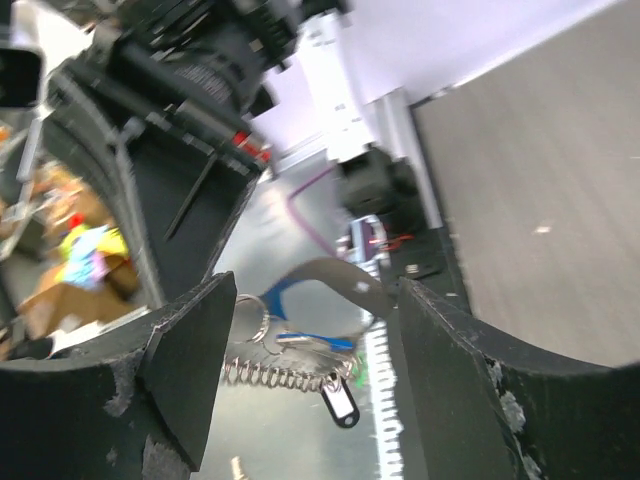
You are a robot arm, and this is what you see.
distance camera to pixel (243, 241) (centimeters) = 77
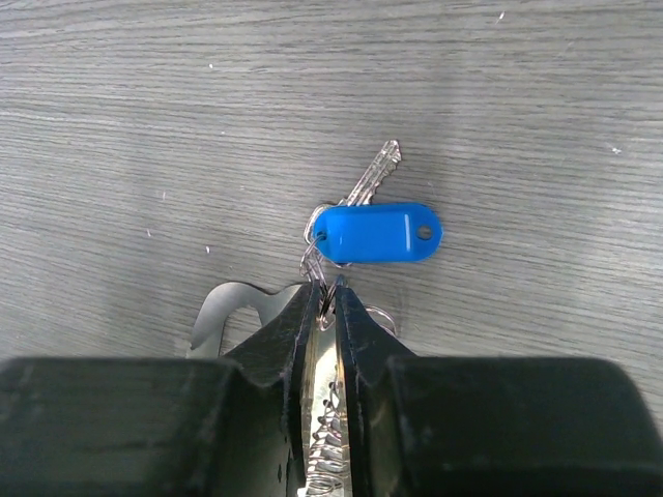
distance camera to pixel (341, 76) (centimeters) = 14
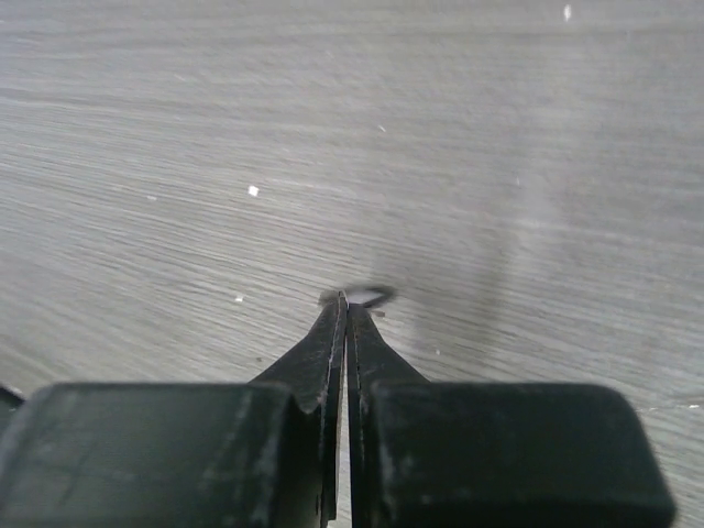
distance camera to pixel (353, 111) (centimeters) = 22
